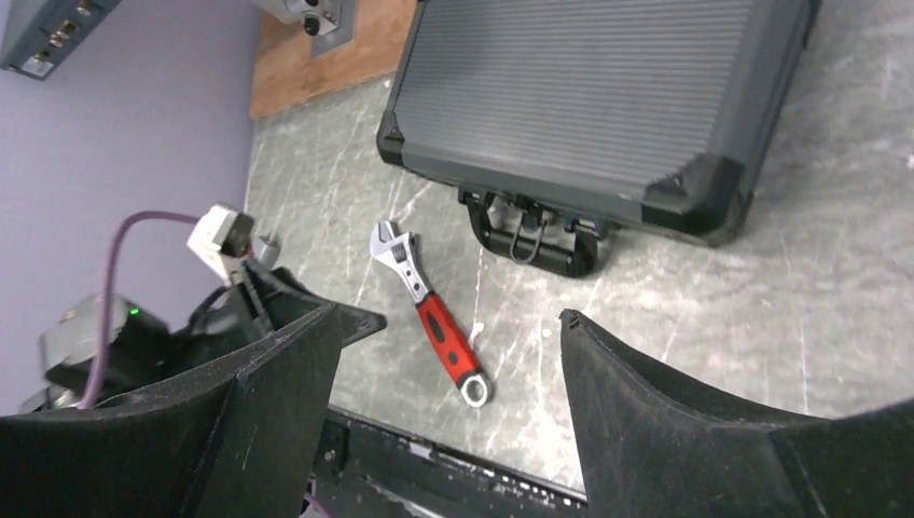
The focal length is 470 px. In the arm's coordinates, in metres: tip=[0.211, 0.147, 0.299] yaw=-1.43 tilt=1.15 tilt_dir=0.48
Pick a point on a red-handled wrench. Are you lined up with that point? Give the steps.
Red-handled wrench: at (391, 245)
Where the gripper would land if lowered vertically: (677, 326)
Error right in the image ≈ -0.308 m
Error up in the image ≈ 0.099 m
Image right, in the arm's axes = (cos(yaw), sin(yaw)) = (cos(-1.43), sin(-1.43)) = (0.140, -0.990)
Image up, in the arm's axes = (-sin(yaw), cos(yaw)) = (0.990, 0.140)
Move = error right × image right + error up × image up = -0.308 × (0.140, -0.990) + 0.099 × (0.990, 0.140) = (0.055, 0.319) m
New position = tip + move = (0.211, 0.147) + (0.055, 0.319) = (0.266, 0.466) m
Distance to move = √(0.055² + 0.319²) = 0.324 m
Lined up (within 0.02 m)? 0.324 ≥ 0.02, so no
